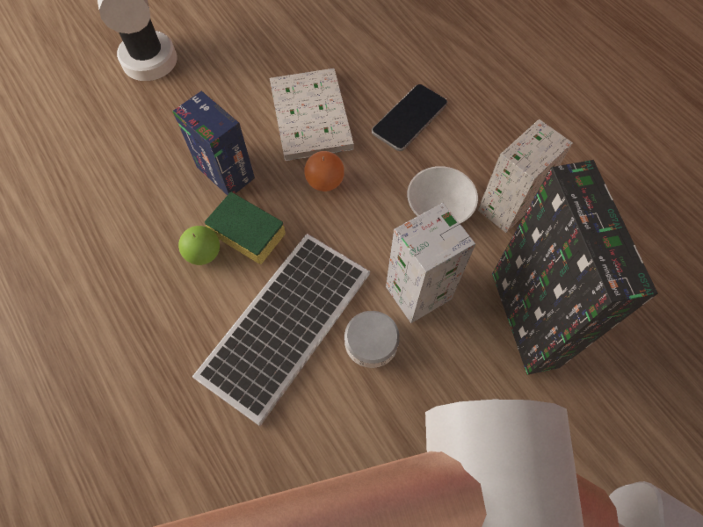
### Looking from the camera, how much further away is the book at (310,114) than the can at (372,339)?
Approximately 210 millimeters

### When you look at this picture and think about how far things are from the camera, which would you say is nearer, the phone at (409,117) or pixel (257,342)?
Pixel (257,342)

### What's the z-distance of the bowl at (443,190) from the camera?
Approximately 995 millimeters

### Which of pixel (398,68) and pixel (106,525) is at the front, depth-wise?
Pixel (106,525)

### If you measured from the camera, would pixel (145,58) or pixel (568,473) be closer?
Pixel (568,473)

